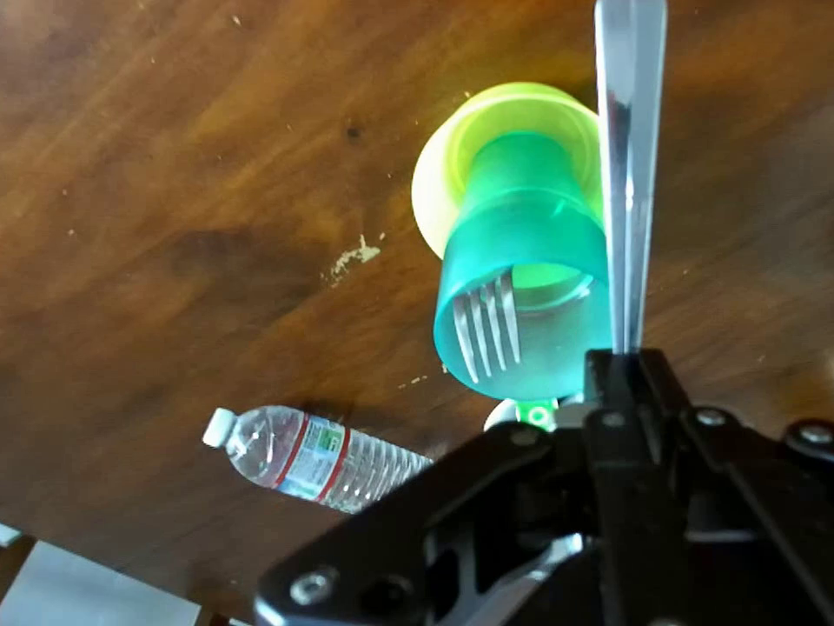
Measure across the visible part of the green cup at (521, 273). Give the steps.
Actual size ≈ 13.8 cm
Edge pixels: (521, 132), (521, 400)
Size in the image = 400 − 132 = 268 px
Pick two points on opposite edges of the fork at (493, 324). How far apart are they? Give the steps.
Actual size ≈ 2.7 cm
Edge pixels: (456, 331), (517, 321)
Size in the image = √((517 − 456)² + (331 − 321)²) = 62 px
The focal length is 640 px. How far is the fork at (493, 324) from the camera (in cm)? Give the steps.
Depth = focal length × actual size / size in the image = 640 × 2.7 / 62 = 27.9 cm
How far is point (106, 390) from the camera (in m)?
0.501
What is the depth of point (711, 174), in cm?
38.6
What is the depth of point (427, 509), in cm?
9.8
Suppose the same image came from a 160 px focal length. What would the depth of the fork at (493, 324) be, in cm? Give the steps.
Depth = focal length × actual size / size in the image = 160 × 2.7 / 62 = 7.0 cm
